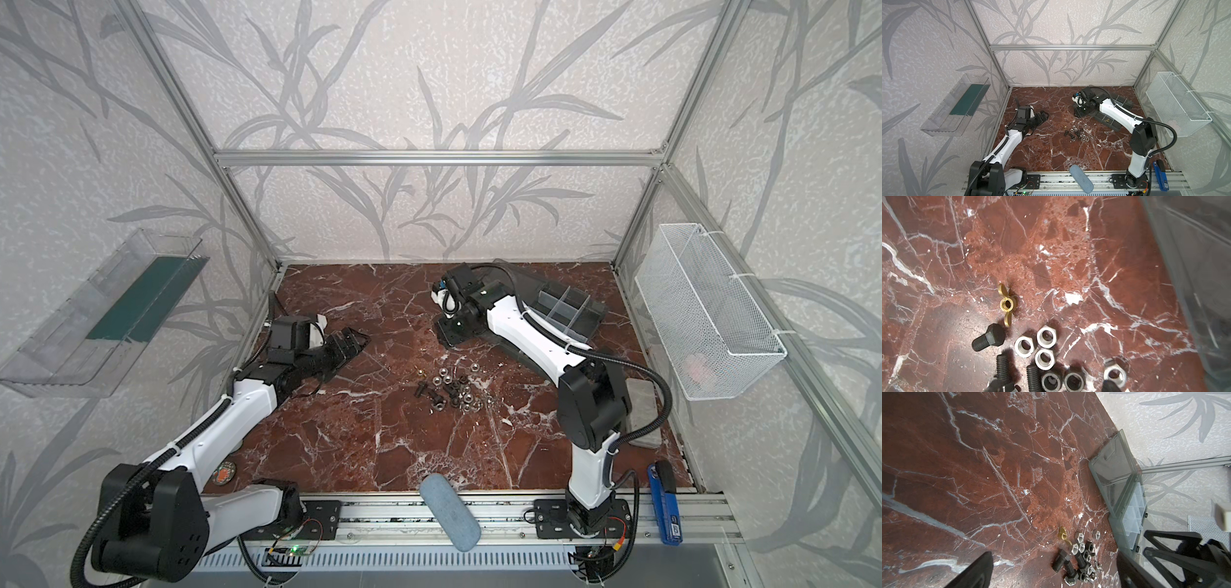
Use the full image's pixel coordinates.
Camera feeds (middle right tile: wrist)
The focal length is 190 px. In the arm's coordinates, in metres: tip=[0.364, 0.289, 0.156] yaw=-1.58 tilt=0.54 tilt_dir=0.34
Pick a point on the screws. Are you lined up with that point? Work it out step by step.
Screws: at (987, 340)
Going straight down, the gripper lands at: (1072, 327)
Offset right in the image ≈ -0.098 m
Offset up in the image ≈ -0.012 m
Image right, in the arm's axes = (cos(yaw), sin(yaw)) = (cos(-1.58), sin(-1.58)) = (-0.009, -1.000)
Image up, in the arm's axes = (-sin(yaw), cos(yaw)) = (1.000, -0.009)
Move = offset right × image right + offset up × image up = -0.098 × (-0.009, -1.000) + (-0.012) × (1.000, -0.009) = (-0.011, 0.098) m
Target = tip + move = (0.364, 0.289) + (-0.011, 0.098) = (0.353, 0.387) m
Length of the move = √((-0.011)² + 0.098²) = 0.099 m
Lined up (within 0.02 m)? 0.099 ≥ 0.02, so no
